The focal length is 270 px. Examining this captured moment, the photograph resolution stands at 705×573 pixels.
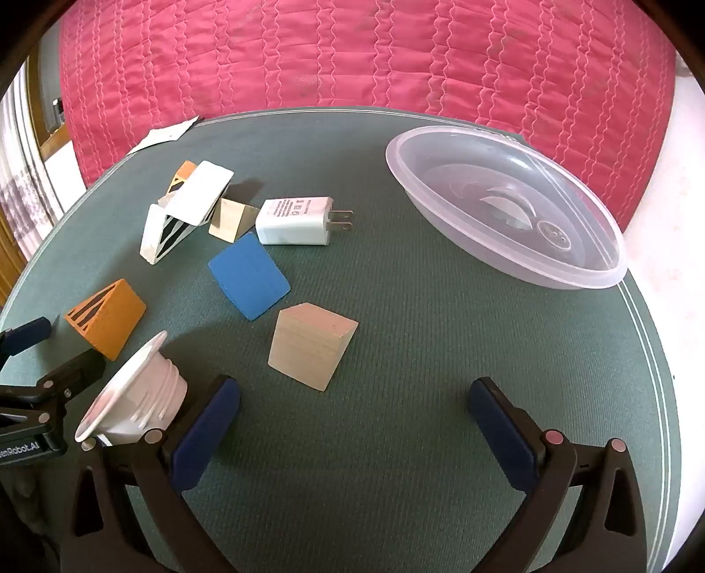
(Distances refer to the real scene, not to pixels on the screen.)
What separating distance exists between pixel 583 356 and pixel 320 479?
0.16 metres

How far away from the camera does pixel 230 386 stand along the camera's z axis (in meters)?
0.10

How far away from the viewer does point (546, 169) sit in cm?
21.9

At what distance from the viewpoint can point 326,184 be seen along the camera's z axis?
21.5 cm

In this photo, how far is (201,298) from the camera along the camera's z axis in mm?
142

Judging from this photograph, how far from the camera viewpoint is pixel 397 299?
144mm

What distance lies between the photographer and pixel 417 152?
21.6 centimetres

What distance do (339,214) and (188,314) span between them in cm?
12.1

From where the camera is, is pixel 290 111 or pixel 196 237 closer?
pixel 196 237

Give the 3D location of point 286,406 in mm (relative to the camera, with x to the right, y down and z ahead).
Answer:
(-29, 47, 109)

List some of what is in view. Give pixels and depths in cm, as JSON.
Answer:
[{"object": "plain wooden block", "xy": [311, 346], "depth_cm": 11.1}]

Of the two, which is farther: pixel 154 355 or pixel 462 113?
pixel 462 113

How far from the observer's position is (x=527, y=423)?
0.225 ft

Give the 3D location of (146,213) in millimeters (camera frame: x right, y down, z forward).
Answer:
(-207, -85, 204)

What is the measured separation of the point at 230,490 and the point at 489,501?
0.11m

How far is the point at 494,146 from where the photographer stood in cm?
23.8

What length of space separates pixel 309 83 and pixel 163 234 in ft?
1.33

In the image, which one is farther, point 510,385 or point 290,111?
point 290,111
